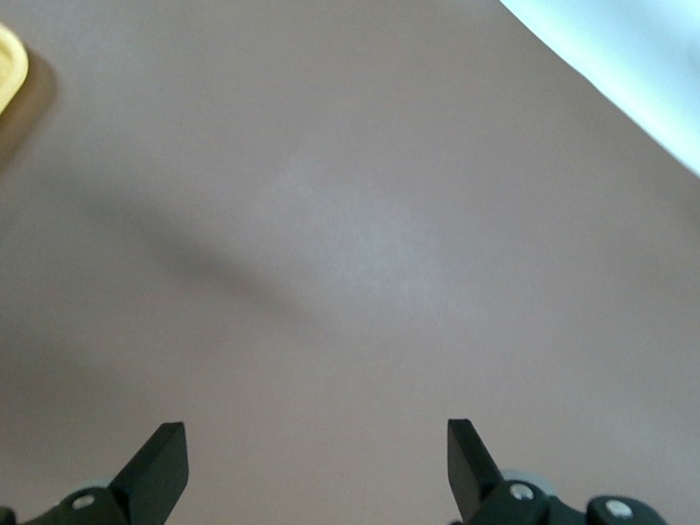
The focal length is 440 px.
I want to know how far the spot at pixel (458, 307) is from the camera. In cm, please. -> 53.5 centimetres.
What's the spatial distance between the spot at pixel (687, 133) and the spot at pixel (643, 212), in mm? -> 109 millimetres.
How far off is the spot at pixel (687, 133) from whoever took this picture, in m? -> 0.544 metres.
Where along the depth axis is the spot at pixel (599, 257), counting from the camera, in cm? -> 54.7 centimetres.
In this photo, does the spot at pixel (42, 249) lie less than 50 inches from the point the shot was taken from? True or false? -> True.
